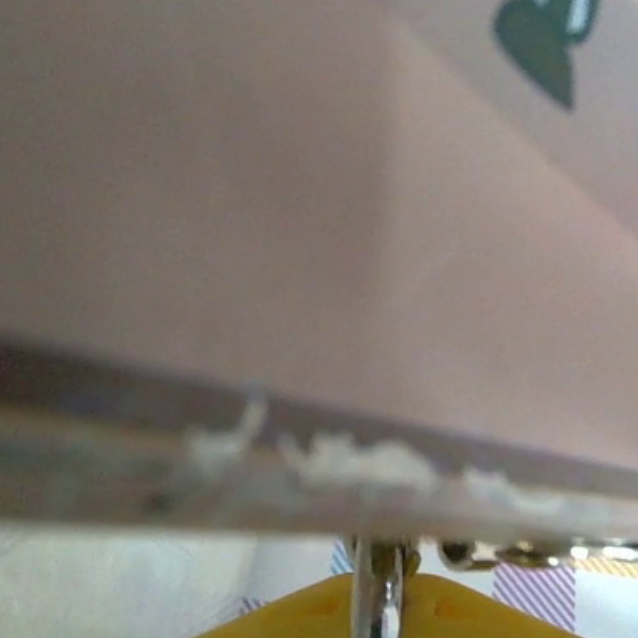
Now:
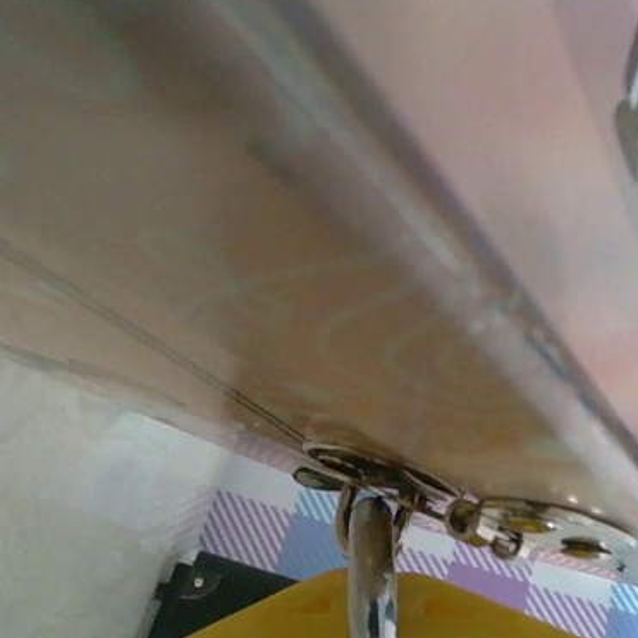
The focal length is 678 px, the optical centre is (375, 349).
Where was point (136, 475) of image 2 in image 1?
[161, 575]
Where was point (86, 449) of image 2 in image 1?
[110, 546]
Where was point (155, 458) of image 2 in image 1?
[178, 557]
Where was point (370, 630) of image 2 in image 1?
on the gripper
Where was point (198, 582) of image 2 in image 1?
out of view
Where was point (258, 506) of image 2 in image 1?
hidden
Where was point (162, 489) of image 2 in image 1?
[188, 591]
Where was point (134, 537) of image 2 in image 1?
out of view
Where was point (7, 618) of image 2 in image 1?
out of view
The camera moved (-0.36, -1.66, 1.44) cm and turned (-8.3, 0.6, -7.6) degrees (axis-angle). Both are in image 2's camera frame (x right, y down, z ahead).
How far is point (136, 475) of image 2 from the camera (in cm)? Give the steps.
Match in image 1: (161, 575)
Lens distortion: small
With the camera's turn undone = (161, 575) rotated by (8.3, -0.6, 7.6) degrees = (140, 442)
Shift in y = 442 - 475 = -33 px
Pixels from centre = 442 - 349 = 93 px
Depth = (focal length * move down - pixels from centre * move ahead) / shift = (678 * (-1.66) - 93 * 1.44) / (-33) = (-1125.48 - 133.92) / (-33) = -1259.4 / (-33) = 38.2 cm
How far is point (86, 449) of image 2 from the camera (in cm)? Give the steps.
Match in image 1: (110, 546)
Lens distortion: small
With the camera's turn undone = (110, 546) rotated by (8.3, -0.6, 7.6) degrees = (92, 408)
Shift in y = 408 - 449 = -41 px
Pixels from centre = 408 - 349 = 59 px
Depth = (focal length * move down - pixels from centre * move ahead) / shift = (678 * (-1.66) - 59 * 1.44) / (-41) = (-1125.48 - 84.96) / (-41) = -1210.44 / (-41) = 29.5 cm
